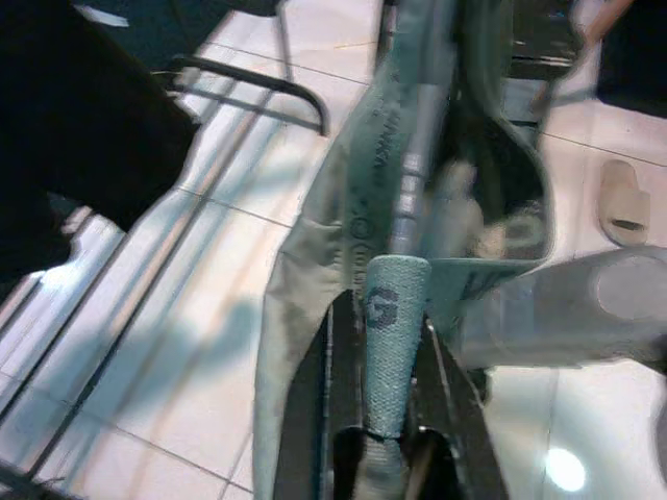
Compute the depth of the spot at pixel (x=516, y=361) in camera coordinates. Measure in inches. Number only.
15.1

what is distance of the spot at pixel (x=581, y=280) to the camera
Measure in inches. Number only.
12.5

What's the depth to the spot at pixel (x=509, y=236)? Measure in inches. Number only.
5.4

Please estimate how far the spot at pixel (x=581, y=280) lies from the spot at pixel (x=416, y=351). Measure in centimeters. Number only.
29.1

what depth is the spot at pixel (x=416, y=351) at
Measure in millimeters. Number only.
79

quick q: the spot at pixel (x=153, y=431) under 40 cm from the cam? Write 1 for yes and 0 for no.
0

